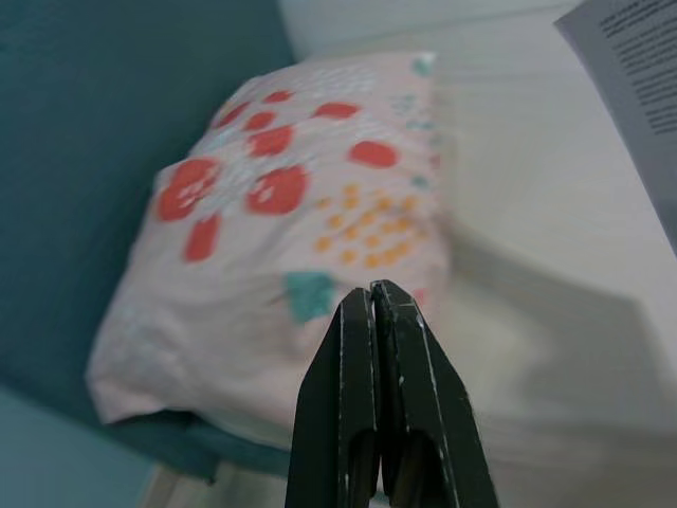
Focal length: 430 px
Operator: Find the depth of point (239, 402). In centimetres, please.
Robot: ~40.4 centimetres
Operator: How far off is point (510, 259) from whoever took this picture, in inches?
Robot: ~17.5 inches
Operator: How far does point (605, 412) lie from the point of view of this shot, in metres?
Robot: ~0.330 metres
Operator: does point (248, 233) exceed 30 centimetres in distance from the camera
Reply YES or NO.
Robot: YES
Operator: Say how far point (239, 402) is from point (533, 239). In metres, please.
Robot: ~0.336 metres
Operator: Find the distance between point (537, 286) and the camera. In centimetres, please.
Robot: ~41.4 centimetres
